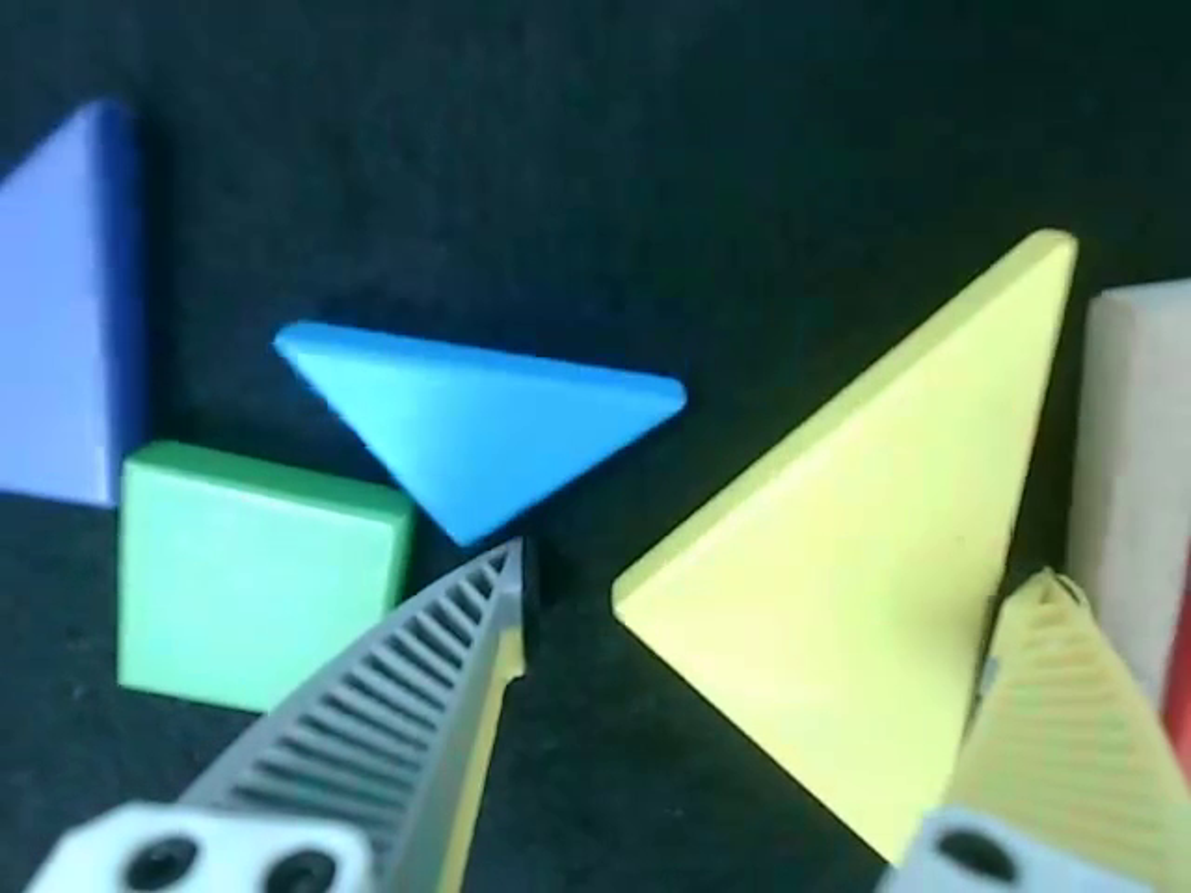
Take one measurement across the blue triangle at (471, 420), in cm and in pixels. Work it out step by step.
Actual size ≈ 2.4 cm
Opposite edges: (453, 541), (483, 348)
Size in the image = √((483 - 453)² + (541 - 348)²) = 195 px
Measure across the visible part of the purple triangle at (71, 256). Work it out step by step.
Actual size ≈ 4.4 cm
Opposite edges: (71, 116), (71, 501)
Size in the image = 501 - 116 = 385 px
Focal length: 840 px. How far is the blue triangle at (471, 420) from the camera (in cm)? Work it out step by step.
Depth = focal length · actual size / size in the image = 840 · 2.4 / 195 = 10.3 cm
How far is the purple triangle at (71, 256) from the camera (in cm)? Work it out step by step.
Depth = focal length · actual size / size in the image = 840 · 4.4 / 385 = 9.6 cm
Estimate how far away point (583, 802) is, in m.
0.13
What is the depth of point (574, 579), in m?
0.11
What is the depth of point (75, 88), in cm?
9.0
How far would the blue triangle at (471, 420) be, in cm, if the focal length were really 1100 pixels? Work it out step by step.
Depth = focal length · actual size / size in the image = 1100 · 2.4 / 195 = 13.5 cm
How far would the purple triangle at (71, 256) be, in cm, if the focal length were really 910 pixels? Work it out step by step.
Depth = focal length · actual size / size in the image = 910 · 4.4 / 385 = 10.4 cm
